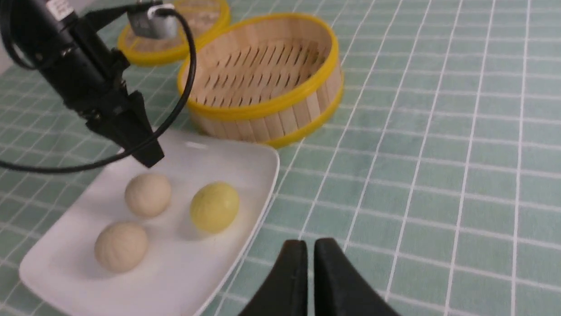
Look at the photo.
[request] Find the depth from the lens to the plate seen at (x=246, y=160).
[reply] Looks like 0.504 meters.
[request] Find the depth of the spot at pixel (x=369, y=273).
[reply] Looks like 0.378 meters.
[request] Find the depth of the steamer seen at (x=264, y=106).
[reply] Looks like 0.482 meters.
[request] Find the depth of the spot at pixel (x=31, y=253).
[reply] Looks like 0.471 meters.
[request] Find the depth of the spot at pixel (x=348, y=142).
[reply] Looks like 0.505 meters.
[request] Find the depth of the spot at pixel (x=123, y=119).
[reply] Looks like 0.379 meters.
